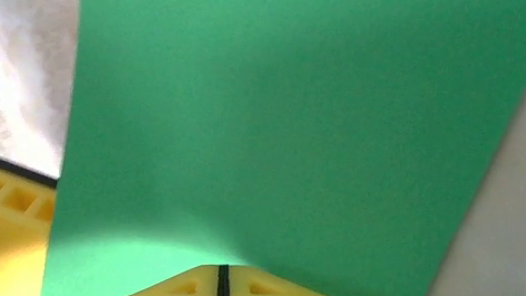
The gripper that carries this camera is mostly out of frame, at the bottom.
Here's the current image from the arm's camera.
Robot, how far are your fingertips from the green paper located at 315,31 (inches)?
2.2 in.
